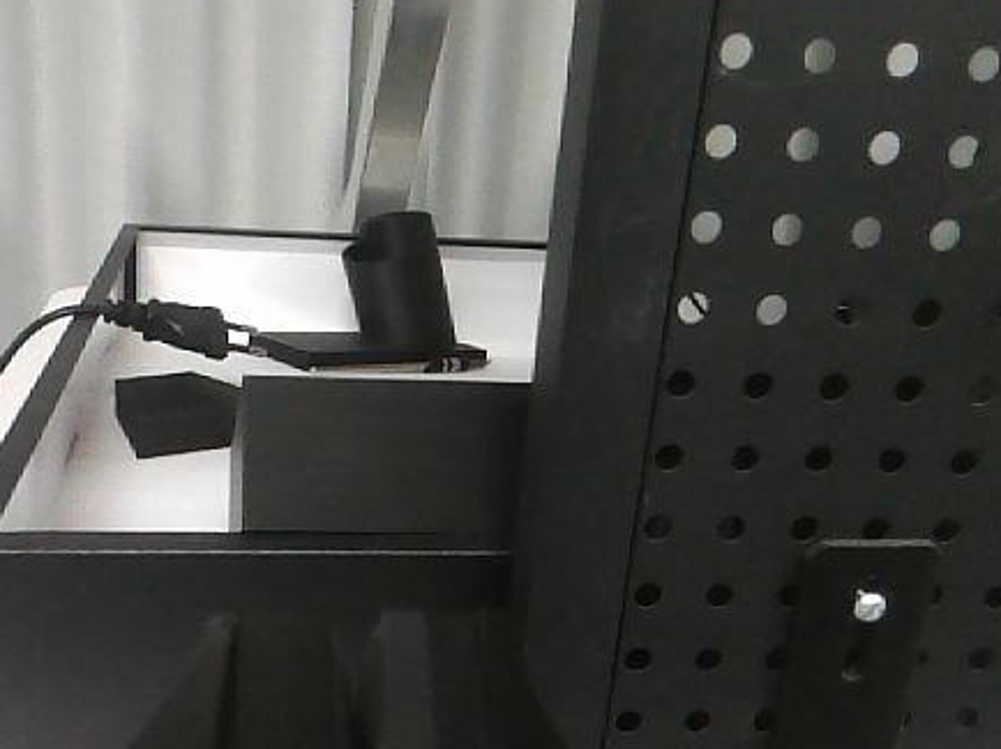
- From this photo, how wide is the black cylinder (inches)? Round it. Tell me briefly.
- For the black cylinder, the width is 2 inches.
- What does the black cylinder measure lengthwise (inches)? Round it. Use a full sentence.
- The physical length of the black cylinder comes to roughly 3 inches.
- The black cylinder and the metal bracket seen at x=866, y=591: which one is nearer to the camera? Use a full sentence.
- In the depth comparison of the black cylinder and the metal bracket seen at x=866, y=591, the closer one is the metal bracket.
